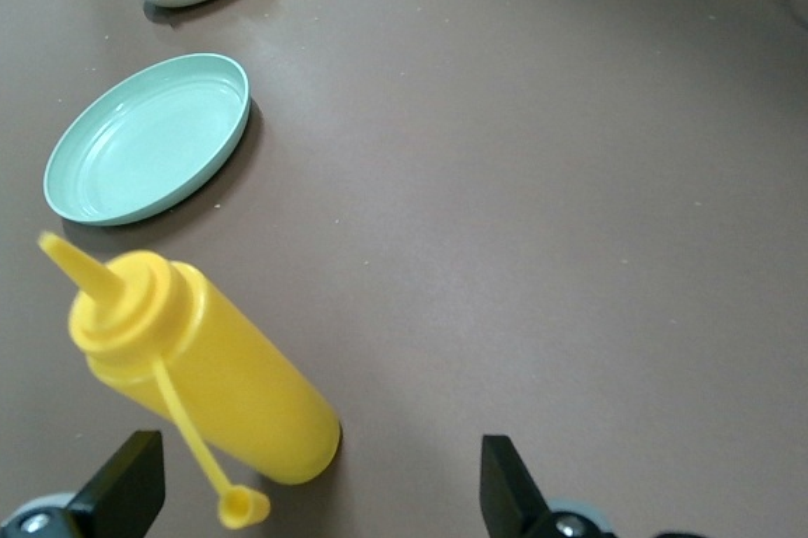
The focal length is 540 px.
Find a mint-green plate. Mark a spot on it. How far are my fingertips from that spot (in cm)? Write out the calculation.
Where the fingertips would meet: pixel (327, 446), depth ~ 16.4 cm
Mint-green plate: pixel (150, 142), depth ~ 48.1 cm
Forward = object depth - fingertip depth = 48.1 - 16.4 = 31.7 cm
Right of the fingertips ~ -17.9 cm
Down from the fingertips ~ -15.5 cm
Straight-line distance = sqrt(forward**2 + right**2 + down**2) = sqrt(31.7**2 + (-17.9)**2 + (-15.5)**2) = 39.6 cm
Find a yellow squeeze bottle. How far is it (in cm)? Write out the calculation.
Pixel: (156, 331)
Opposite edges: (130, 397), (234, 307)
Size in the image = sqrt((234 - 130)**2 + (397 - 307)**2) = 138 px
True size ~ 4.6 cm
Distance = focal length * true size / size in the image = 540 * 4.6 / 138 = 18.0 cm
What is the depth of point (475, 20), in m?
0.454
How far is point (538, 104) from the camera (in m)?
0.376
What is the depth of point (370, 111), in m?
0.426
